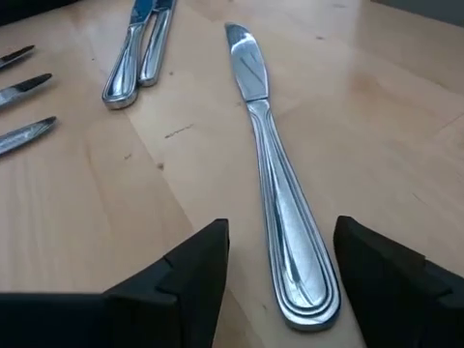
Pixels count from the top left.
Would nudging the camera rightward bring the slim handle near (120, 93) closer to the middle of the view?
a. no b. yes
a
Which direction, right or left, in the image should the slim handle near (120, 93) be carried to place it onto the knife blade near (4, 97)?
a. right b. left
b
